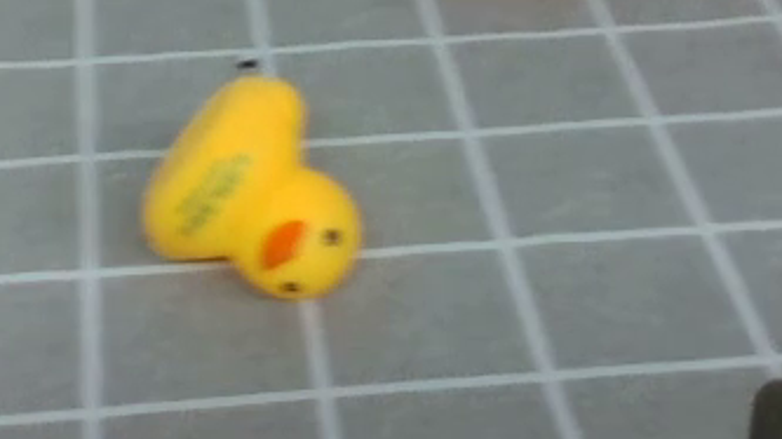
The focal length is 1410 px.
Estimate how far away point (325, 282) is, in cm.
32.0
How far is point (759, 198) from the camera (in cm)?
36.1
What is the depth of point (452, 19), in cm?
41.9
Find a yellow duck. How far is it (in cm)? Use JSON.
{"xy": [233, 193], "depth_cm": 30.9}
